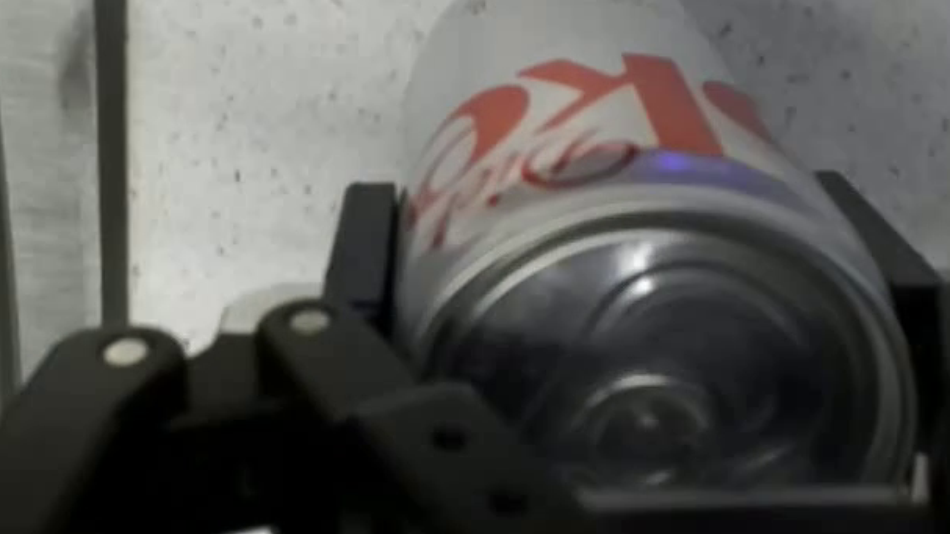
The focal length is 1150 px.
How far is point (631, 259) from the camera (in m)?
0.122
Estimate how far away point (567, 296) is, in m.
0.123
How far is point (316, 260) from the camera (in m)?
0.287
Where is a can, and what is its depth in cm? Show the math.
Position in the image: (645, 285)
Edges: (403, 223), (847, 223)
Apparent size = 847 − 403 = 444 px
Actual size ≈ 5.2 cm
Depth = focal length × actual size / apparent size = 1150 × 5.2 / 444 = 13.5 cm
